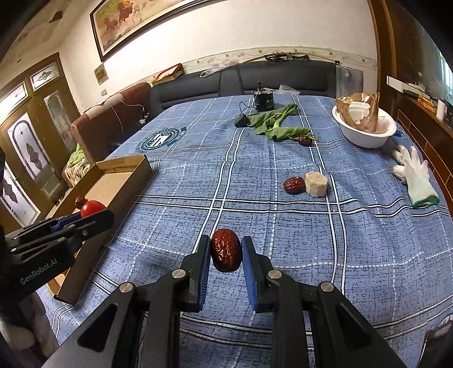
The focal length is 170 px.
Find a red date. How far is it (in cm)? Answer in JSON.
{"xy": [225, 250], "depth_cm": 10.7}
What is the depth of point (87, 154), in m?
1.19
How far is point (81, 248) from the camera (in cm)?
17.2
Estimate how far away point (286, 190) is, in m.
0.22
